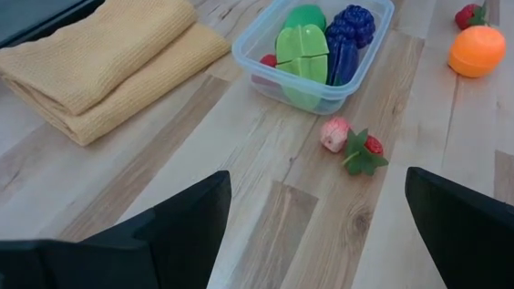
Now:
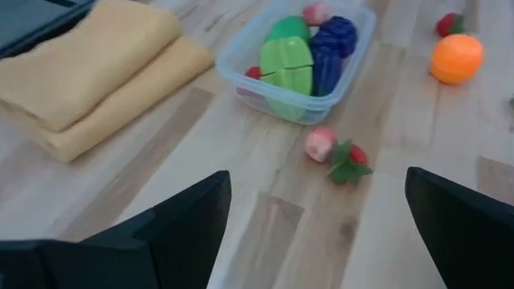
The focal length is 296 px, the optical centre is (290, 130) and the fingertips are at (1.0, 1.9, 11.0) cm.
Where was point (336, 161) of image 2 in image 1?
[351, 151]
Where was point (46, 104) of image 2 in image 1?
[64, 88]
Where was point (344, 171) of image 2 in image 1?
[359, 162]
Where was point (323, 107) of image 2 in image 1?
[339, 96]
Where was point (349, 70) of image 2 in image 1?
[366, 60]
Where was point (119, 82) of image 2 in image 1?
[135, 68]
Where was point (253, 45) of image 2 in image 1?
[269, 32]
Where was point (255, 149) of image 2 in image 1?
[269, 137]
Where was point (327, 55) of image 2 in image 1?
[344, 44]
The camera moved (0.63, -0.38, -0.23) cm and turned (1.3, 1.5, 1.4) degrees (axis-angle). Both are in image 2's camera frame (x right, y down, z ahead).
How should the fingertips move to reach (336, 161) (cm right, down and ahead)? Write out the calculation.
Match in image 1: (351, 151)
Lens distortion: small
Corrected for the turn = (351, 151) rotated by (-1.3, -1.5, -1.4) degrees = (344, 156)
Parallax in x = 344 - 336 = 8 px, too small to triangulate
Depth ≈ 24.2 cm
Right of the camera = (x - centre x) × depth / focal length = (336 - 290) × 24.2 / 296 = 3.8 cm
Down from the camera = (y - centre y) × depth / focal length = (161 - 130) × 24.2 / 296 = 2.5 cm
Offset = (right, down, depth) - fingertips = (3.8, 2.5, 24.2) - (1.0, 1.9, 11.0) = (2.8, 0.6, 13.2) cm
Would closing now pinch that exact spot? no
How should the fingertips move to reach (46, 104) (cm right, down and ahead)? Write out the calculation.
Match in image 1: (64, 88)
Lens distortion: small
Corrected for the turn = (64, 88) rotated by (-1.3, -1.5, -1.4) degrees = (51, 100)
Parallax in x = 51 - 46 = 5 px, too small to triangulate
Depth ≈ 25.3 cm
Right of the camera ≈ -21.1 cm
Down from the camera ≈ -2.3 cm
Offset = (right, down, depth) - fingertips = (-21.1, -2.3, 25.3) - (1.0, 1.9, 11.0) = (-22.1, -4.2, 14.3) cm
Would closing now pinch that exact spot? no
